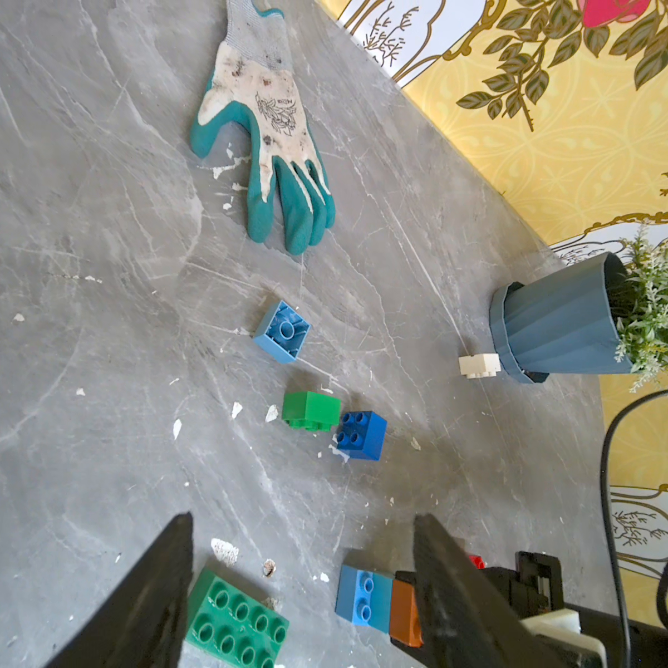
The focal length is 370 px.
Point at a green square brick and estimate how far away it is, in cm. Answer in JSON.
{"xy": [312, 411], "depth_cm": 26.7}
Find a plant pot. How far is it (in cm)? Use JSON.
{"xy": [553, 323], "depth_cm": 44.3}
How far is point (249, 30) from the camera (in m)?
0.33
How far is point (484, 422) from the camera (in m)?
0.45
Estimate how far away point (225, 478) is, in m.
0.25
